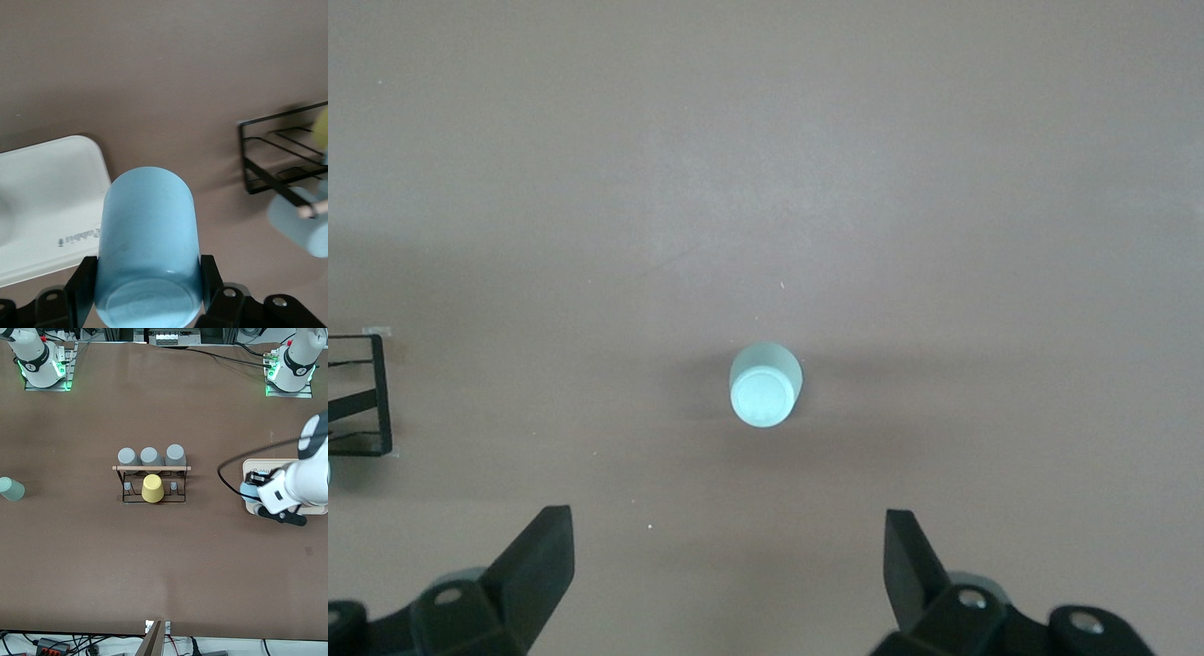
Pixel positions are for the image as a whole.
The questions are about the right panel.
What advance is still needed to bring the fingertips level with the mint cup at (767,384)? Tell me briefly.
The mint cup at (767,384): 30.1 cm.
The mint cup at (767,384) left of the gripper? (Y/N)
N
